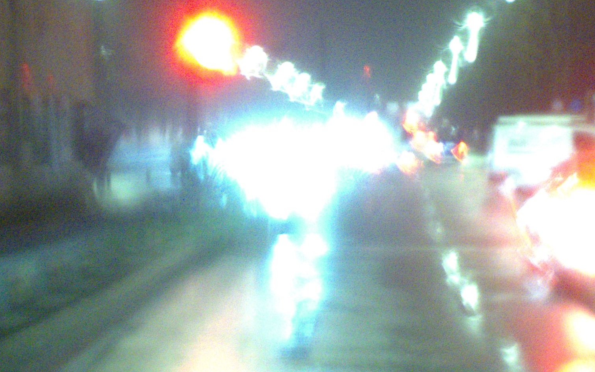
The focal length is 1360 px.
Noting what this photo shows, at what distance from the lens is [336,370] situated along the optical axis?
9.30 m

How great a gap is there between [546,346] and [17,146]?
224 inches

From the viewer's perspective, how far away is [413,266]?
17.0 metres

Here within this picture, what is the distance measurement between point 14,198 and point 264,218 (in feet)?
35.2

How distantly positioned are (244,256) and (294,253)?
0.88m

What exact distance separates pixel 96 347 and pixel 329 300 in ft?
12.5

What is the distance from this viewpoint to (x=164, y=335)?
1080cm

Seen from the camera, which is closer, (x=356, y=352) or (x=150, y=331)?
(x=356, y=352)

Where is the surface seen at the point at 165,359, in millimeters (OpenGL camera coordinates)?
(-937, -1226, -9639)

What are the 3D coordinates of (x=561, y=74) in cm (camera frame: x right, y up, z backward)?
(1298, 544, -6655)

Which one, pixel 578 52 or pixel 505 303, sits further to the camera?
pixel 578 52

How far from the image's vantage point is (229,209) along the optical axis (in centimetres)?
2492

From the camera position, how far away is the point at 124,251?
56.5 ft

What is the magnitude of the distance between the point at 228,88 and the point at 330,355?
14228mm

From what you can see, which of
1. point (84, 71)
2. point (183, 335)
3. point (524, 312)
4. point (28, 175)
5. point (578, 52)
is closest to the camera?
point (183, 335)

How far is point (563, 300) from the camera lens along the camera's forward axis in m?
13.4

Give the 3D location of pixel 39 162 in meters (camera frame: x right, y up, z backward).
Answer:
(-2.68, 0.25, -14.13)

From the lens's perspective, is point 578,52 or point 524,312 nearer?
point 524,312

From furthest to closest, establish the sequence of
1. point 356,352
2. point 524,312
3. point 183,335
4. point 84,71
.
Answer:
point 84,71
point 524,312
point 183,335
point 356,352

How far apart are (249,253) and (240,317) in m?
6.01

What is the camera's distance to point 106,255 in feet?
55.2

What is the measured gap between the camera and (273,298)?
1341 cm

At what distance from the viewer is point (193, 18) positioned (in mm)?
23447
